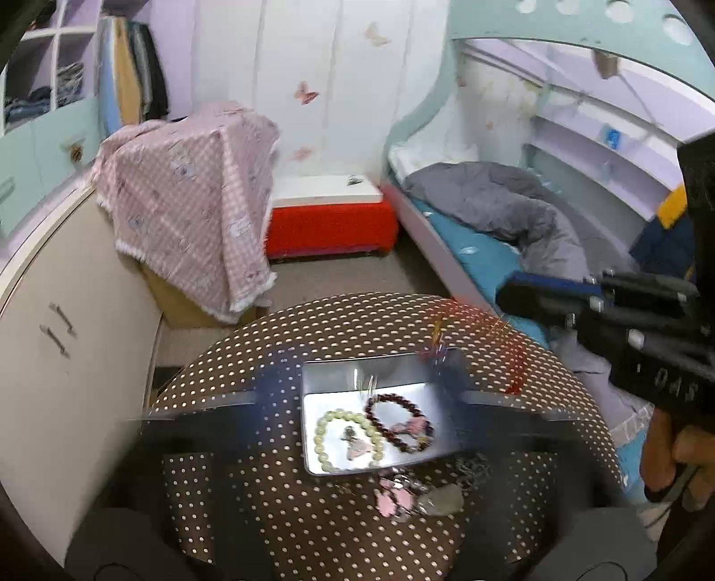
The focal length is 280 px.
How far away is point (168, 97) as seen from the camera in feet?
2.865

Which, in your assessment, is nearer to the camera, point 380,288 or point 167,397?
point 167,397

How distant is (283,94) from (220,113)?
15.74 inches

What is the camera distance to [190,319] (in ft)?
3.378

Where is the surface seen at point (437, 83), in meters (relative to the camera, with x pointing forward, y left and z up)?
(1.280, -0.457, 1.132)

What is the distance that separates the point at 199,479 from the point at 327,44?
1.620m

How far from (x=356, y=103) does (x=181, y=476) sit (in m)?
1.607

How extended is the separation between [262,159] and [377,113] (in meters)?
0.714

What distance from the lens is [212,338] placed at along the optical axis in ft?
3.478

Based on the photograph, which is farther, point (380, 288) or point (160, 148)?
point (380, 288)

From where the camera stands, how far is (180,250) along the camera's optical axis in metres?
0.792

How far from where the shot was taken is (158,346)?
942 mm

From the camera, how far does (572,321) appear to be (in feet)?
0.290

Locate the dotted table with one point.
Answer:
(267,514)

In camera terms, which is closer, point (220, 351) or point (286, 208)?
point (220, 351)

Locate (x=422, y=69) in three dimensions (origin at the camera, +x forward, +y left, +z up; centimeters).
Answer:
(121.7, -36.1, 118.5)

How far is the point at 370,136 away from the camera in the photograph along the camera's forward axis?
4.739 feet

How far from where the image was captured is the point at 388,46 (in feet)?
3.597
